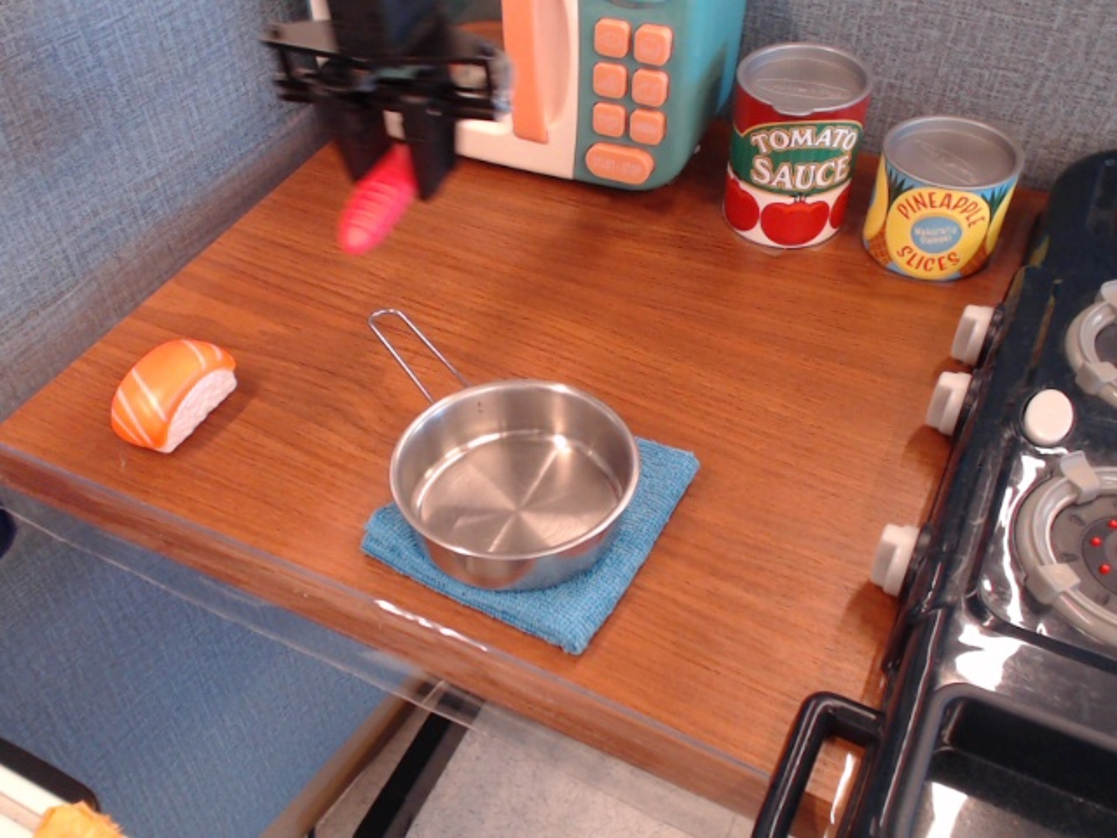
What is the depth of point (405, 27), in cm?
40.7
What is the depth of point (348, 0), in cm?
39.0
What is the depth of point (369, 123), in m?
0.447
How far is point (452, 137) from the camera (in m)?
0.450
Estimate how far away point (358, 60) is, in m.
0.406
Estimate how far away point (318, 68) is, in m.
0.427
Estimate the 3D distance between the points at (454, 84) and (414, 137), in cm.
2.6
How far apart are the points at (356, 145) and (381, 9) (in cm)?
6.6
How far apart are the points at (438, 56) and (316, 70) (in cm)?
6.7
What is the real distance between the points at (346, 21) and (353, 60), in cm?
1.5
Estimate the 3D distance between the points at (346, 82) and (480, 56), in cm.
6.5
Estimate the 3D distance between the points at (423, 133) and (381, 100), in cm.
2.4
